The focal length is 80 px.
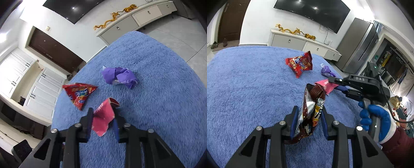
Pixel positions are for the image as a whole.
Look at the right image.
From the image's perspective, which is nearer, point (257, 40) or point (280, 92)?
point (280, 92)

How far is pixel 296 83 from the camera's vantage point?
211mm

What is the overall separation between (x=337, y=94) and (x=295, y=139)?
8.35 inches

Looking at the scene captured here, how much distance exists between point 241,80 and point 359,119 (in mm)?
364

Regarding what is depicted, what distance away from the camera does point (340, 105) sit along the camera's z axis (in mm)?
224

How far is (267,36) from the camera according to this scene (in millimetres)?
1084

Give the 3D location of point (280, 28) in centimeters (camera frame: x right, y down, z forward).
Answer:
(-47.9, -99.0, 101.3)

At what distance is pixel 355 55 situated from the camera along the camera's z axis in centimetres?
172.4

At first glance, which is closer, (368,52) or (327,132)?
(327,132)

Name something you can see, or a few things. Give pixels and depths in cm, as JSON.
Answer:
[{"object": "dark brown snack bag", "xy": [310, 111], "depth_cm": 9.9}]

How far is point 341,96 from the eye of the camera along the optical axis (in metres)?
0.262

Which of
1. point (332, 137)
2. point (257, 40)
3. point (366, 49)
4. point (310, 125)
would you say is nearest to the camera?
point (332, 137)

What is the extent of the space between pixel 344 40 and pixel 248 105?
247.6 cm

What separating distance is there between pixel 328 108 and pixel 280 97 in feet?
0.390

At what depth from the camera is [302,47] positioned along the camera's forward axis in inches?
53.24

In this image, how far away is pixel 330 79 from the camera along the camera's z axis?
0.222m

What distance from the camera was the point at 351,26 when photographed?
1548 millimetres

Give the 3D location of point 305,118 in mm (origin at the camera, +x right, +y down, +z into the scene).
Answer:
(-5, 40, 94)
